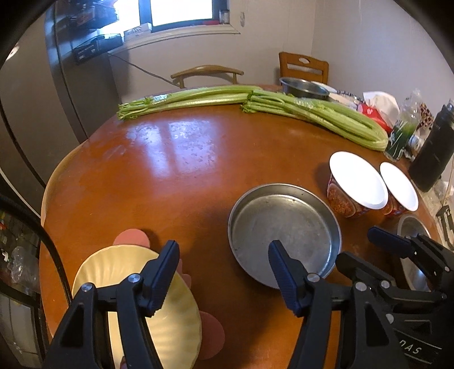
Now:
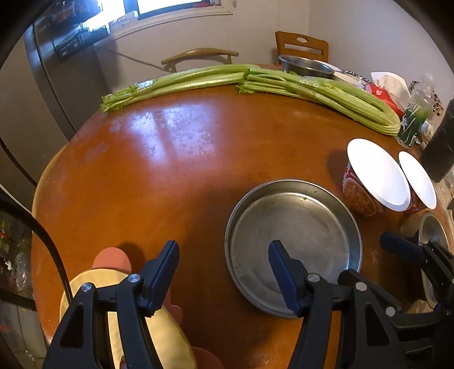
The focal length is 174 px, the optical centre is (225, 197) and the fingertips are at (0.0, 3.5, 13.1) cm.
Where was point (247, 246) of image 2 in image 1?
[245, 234]
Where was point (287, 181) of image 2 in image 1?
[278, 185]
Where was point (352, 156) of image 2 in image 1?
[334, 166]
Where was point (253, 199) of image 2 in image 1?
[250, 198]
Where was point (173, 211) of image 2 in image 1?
[183, 205]
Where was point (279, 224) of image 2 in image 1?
[272, 219]
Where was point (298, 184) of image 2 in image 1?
[288, 188]
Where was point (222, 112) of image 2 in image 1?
[228, 128]
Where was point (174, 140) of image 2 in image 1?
[186, 149]
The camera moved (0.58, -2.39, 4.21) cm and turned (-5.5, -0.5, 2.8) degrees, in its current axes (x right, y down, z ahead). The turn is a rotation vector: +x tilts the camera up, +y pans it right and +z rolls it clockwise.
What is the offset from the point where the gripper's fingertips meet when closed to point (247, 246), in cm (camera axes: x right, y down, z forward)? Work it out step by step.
Same point in image 1: (245, 234)
Lens distortion: small
Corrected for the turn = (245, 234) rotated by (5.5, 0.5, -2.8) degrees = (248, 216)
Parallax in y = 216 - 246 = -30 px
Pixels from centre = 216 - 197 = 19 px
Depth = (focal length * move down - pixels from centre * move ahead) / parallax = (174 * (-2.39) - 19 * 4.21) / (-30) = (-415.86 - 79.99) / (-30) = -495.85 / (-30) = 16.5 cm
Right of the camera = (x - centre x) * depth / focal length = (247 - 225) * 16.5 / 174 = 2.1 cm
Down from the camera = (y - centre y) * depth / focal length = (246 - 197) * 16.5 / 174 = 4.6 cm
From the fingertips = (right, down, depth) - fingertips = (2.1, 4.6, 16.5) - (0.0, 3.5, 13.1) = (2.1, 1.1, 3.4) cm
Would the fingertips close on that exact spot? no
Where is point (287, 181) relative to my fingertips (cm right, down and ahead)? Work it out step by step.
Same point in image 1: (278, 185)
Lens distortion: small
Corrected for the turn = (278, 185) rotated by (5.5, 0.5, -2.8) degrees = (279, 165)
Parallax in y = 165 - 181 = -16 px
Pixels from centre = 165 - 197 = -32 px
Depth = (focal length * move down - pixels from centre * move ahead) / parallax = (174 * (-2.39) - (-32) * 4.21) / (-16) = (-415.86 - (-134.72)) / (-16) = -281.14 / (-16) = 17.6 cm
Right of the camera ≈ 6.6 cm
Down from the camera ≈ -1.7 cm
From the fingertips = (right, down, depth) - fingertips = (6.6, -1.7, 17.6) - (0.0, 3.5, 13.1) = (6.6, -5.2, 4.5) cm
Would the fingertips close on that exact spot? no
